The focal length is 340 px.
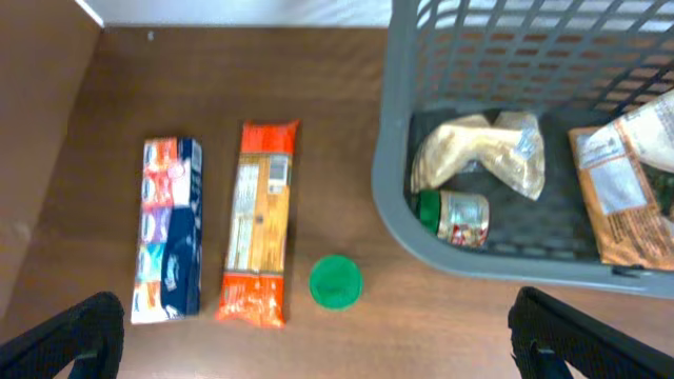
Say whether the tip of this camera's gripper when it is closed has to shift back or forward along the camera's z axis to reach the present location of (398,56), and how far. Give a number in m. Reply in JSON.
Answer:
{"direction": "forward", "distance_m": 0.171}

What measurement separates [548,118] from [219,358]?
590 millimetres

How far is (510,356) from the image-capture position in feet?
1.47

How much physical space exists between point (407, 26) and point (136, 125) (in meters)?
0.52

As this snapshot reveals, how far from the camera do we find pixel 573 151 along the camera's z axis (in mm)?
469

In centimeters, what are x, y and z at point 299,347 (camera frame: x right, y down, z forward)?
(-5.3, 22.0, 47.6)

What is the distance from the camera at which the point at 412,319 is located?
47.2 cm

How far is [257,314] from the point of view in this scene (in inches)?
18.48

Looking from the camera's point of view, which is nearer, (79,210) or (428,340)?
(428,340)

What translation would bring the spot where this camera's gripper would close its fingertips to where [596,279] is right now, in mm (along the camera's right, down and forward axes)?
(161, 22, 114)

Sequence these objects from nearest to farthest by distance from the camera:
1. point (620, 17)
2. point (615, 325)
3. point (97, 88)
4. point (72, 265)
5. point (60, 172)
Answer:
point (620, 17), point (615, 325), point (72, 265), point (60, 172), point (97, 88)

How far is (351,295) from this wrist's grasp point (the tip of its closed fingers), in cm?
32.8

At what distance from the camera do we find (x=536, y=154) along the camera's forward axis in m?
0.44

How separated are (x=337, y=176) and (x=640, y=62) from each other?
404 millimetres

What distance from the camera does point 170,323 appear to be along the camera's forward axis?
1.640 ft

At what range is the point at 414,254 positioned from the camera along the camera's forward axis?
227 mm

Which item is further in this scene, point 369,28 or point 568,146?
point 369,28

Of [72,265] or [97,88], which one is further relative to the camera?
[97,88]

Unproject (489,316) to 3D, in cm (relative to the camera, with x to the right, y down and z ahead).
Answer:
(20.7, 17.2, 46.5)

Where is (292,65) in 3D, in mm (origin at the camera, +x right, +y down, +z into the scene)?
(-80, -220, 603)

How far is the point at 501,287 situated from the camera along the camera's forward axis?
1.552 feet

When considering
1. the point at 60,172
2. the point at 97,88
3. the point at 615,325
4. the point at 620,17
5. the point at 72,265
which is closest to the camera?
the point at 620,17

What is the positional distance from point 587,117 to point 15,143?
0.86m

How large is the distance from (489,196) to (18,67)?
2.404ft

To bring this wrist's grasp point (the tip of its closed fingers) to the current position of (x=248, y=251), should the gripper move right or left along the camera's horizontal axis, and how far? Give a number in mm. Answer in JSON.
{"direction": "left", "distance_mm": 127}

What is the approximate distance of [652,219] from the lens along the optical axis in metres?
0.37

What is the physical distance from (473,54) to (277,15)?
363mm
